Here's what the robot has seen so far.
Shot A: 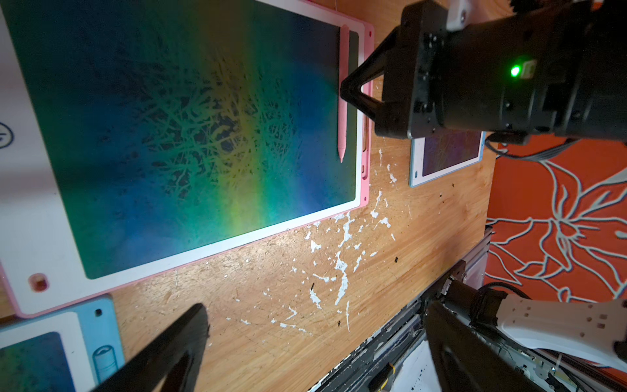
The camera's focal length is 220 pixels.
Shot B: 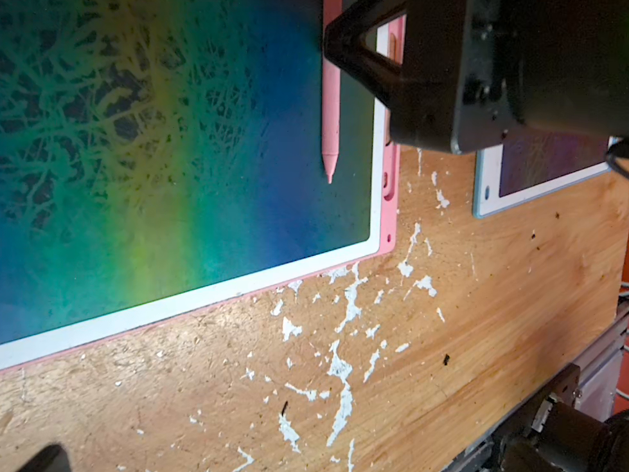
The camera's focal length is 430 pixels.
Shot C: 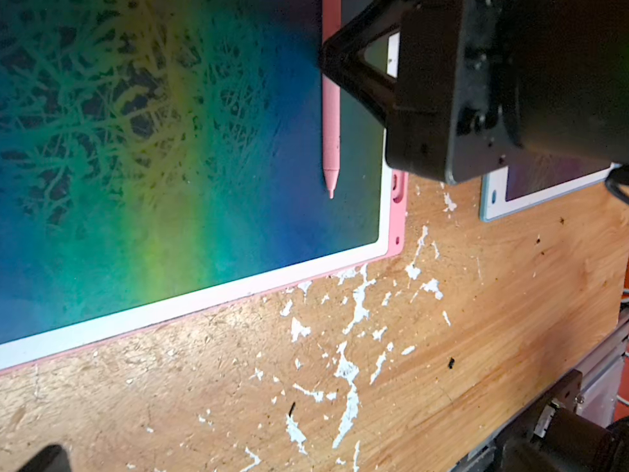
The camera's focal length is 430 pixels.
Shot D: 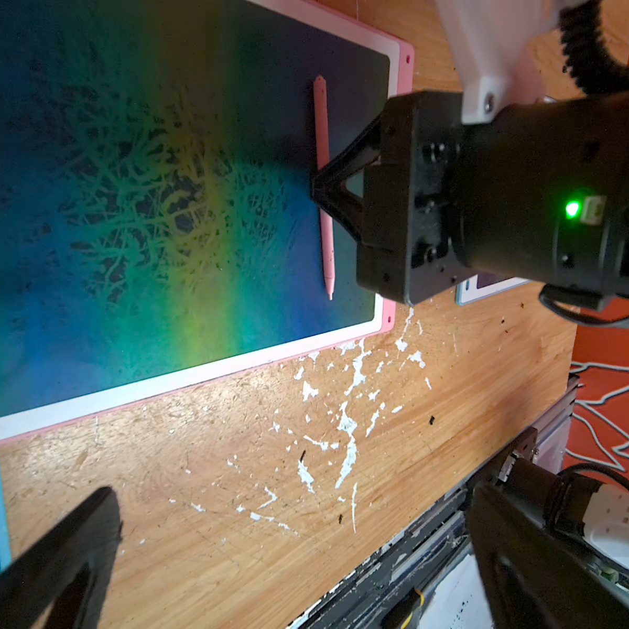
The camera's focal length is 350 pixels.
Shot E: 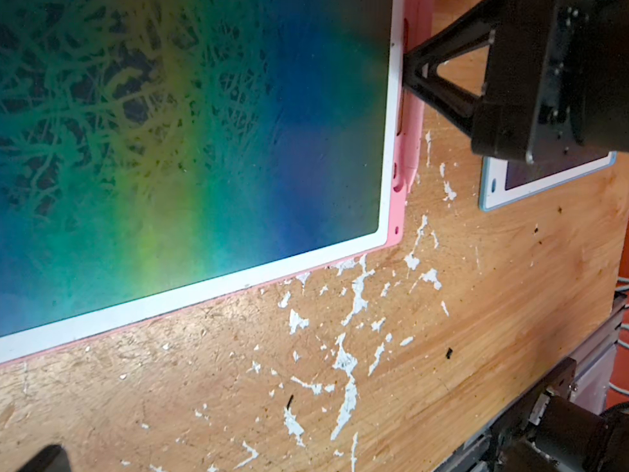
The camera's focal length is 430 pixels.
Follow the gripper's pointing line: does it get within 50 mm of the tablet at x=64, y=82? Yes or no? No
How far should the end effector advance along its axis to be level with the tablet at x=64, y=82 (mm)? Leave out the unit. 88
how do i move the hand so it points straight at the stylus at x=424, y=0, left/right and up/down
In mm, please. right: 80, up: 83
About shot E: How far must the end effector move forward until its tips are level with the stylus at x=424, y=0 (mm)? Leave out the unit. 213
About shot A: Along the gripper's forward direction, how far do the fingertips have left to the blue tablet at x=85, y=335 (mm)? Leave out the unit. 22
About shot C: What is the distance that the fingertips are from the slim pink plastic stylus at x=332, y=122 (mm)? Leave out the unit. 168
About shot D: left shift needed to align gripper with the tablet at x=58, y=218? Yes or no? Yes
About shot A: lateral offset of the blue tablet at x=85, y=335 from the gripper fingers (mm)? left: 144
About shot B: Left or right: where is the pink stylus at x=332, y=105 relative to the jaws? right
